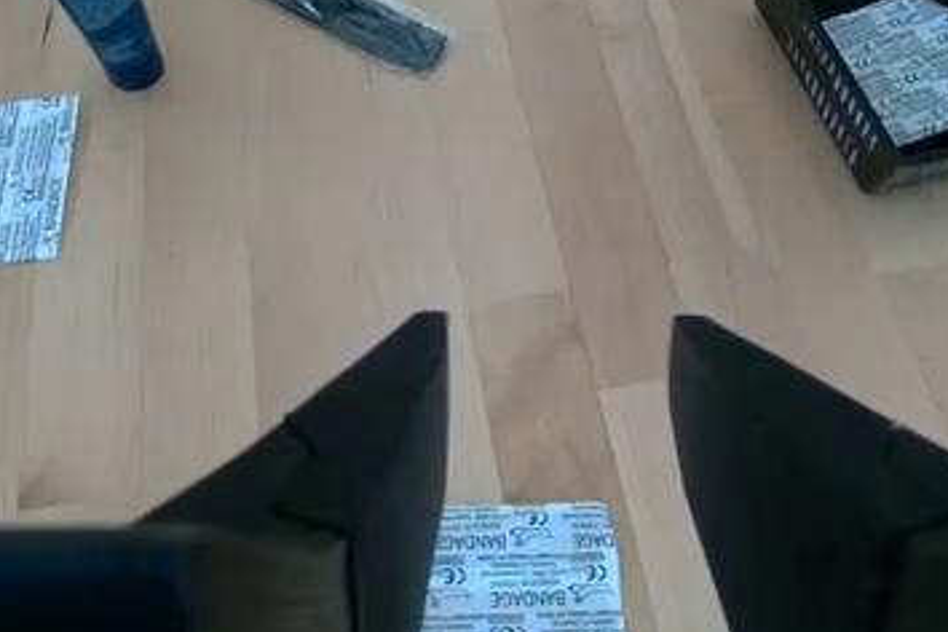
Measure how far the foil sachet located at column 526, row 582 is from the gripper's fingertips. Answer in mm. Reply in plain English.

The fingertips are 252mm from the foil sachet located at column 526, row 582.

